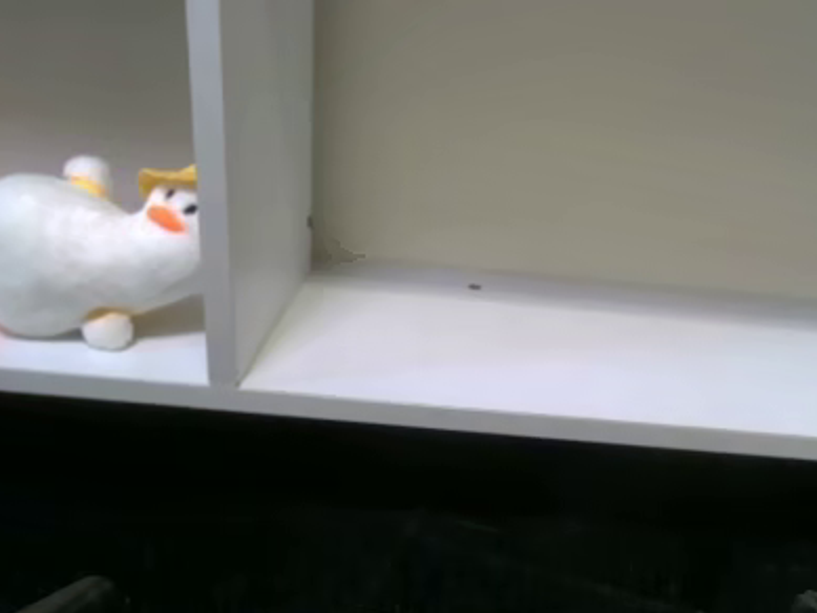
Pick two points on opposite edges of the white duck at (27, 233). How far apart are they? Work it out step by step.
True size ≈ 7.4 cm
Opposite edges: (19, 335), (32, 174)
Size in pixels = √((32 - 19)² + (335 - 174)²) = 162 px
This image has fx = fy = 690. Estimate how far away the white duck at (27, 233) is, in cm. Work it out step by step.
Distance from the camera = focal length · true size / size in pixels = 690 · 7.4 / 162 = 31.5 cm
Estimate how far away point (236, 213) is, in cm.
27.6
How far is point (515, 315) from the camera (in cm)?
41.8
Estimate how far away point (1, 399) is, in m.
0.450
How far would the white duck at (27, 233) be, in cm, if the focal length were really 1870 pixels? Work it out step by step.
Distance from the camera = focal length · true size / size in pixels = 1870 · 7.4 / 162 = 85.4 cm
